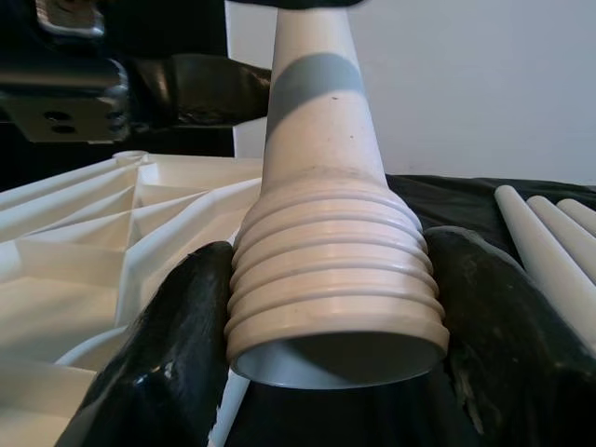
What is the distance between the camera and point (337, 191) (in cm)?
7.8

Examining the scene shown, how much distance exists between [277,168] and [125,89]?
0.049 meters

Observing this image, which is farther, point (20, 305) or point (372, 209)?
point (20, 305)

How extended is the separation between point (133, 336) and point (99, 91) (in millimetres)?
70

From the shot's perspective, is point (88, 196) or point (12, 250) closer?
point (12, 250)

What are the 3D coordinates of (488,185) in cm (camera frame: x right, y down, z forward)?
(28.0, -4.8, 54.9)

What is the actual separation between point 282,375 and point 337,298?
0.032 metres

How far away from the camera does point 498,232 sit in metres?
0.383

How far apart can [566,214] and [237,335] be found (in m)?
0.423

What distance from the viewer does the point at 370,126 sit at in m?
0.114

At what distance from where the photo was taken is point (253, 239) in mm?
80

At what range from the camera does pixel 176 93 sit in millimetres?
127

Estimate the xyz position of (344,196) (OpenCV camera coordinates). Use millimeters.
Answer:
(10, -4, 78)

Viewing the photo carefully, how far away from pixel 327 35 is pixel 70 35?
8.8 centimetres

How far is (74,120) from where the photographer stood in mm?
104

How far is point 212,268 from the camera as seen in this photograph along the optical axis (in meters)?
0.078

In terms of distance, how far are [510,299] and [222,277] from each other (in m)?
0.054

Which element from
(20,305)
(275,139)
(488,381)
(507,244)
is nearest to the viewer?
(488,381)

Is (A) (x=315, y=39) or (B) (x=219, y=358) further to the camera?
(A) (x=315, y=39)

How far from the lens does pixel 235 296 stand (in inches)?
2.89

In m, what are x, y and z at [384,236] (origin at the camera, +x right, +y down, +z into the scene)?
(0.017, 0.003, 0.073)

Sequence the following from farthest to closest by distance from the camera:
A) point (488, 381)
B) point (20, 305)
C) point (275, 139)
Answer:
point (20, 305) → point (275, 139) → point (488, 381)

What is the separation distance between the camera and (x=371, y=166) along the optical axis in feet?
0.321
